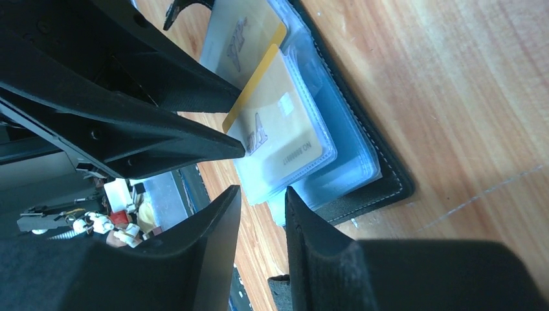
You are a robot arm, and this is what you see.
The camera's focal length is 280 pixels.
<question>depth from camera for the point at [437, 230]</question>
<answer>10.5 centimetres, roughly.</answer>
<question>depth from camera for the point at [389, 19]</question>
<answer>9.8 centimetres, roughly.</answer>
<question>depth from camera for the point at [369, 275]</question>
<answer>3.1 centimetres, roughly.</answer>
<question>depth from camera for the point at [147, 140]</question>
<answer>15.5 centimetres, roughly.</answer>
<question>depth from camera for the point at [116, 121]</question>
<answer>13.2 centimetres, roughly.</answer>
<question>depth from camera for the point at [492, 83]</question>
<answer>7.9 centimetres, roughly.</answer>
